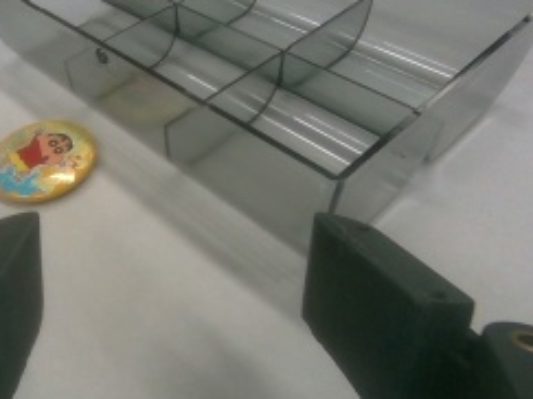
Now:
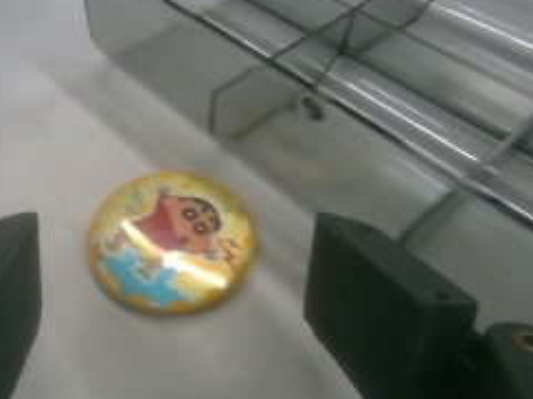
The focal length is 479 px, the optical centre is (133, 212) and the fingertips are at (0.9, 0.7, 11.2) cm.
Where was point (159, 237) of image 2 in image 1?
[30, 158]
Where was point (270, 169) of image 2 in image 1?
[120, 117]
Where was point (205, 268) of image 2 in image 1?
[57, 172]
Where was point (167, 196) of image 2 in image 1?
[40, 134]
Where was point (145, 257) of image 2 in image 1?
[20, 170]
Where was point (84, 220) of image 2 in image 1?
out of view
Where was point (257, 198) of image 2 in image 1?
[107, 134]
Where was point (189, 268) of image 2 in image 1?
[47, 173]
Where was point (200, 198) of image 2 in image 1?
[62, 133]
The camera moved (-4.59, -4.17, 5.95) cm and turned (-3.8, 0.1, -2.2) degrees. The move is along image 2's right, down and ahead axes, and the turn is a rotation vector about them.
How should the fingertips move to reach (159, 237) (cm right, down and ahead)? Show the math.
Same point in image 1: (30, 158)
Lens distortion: small
With the camera's turn undone = (30, 158) rotated by (3.8, -0.1, 2.2) degrees = (31, 122)
Disparity in x = 31 - 159 = -128 px
Pixels from centre = 31 - 133 = -102 px
Depth = (focal length × move right - pixels from centre × move ahead) / disparity = (479 × (-4.59) - (-102) × 5.95) / (-128) = (-2198.61 - (-606.9)) / (-128) = -1591.71 / (-128) = 12.4 cm
Right of the camera = (x - centre x) × depth / focal length = (159 - 133) × 12.4 / 479 = 0.7 cm
Down from the camera = (y - centre y) × depth / focal length = (237 - 212) × 12.4 / 479 = 0.6 cm
From the fingertips = (right, down, depth) - fingertips = (0.7, 0.6, 12.4) - (0.9, 0.7, 11.2) = (-0.2, -0.1, 1.2) cm
Would closing now pinch that exact spot? maybe
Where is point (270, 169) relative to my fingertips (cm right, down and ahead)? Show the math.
Same point in image 1: (120, 117)
Lens distortion: small
With the camera's turn undone = (120, 117) rotated by (3.8, -0.1, 2.2) degrees = (123, 83)
Disparity in x = 123 - 270 = -147 px
Pixels from centre = 123 - 133 = -10 px
Depth = (focal length × move right - pixels from centre × move ahead) / disparity = (479 × (-4.59) - (-10) × 5.95) / (-147) = (-2198.61 - (-59.5)) / (-147) = -2139.11 / (-147) = 14.6 cm
Right of the camera = (x - centre x) × depth / focal length = (270 - 133) × 14.6 / 479 = 4.2 cm
Down from the camera = (y - centre y) × depth / focal length = (169 - 212) × 14.6 / 479 = -1.3 cm
From the fingertips = (right, down, depth) - fingertips = (4.2, -1.3, 14.6) - (0.9, 0.7, 11.2) = (3.3, -2.0, 3.4) cm
Would closing now pinch that exact spot? no
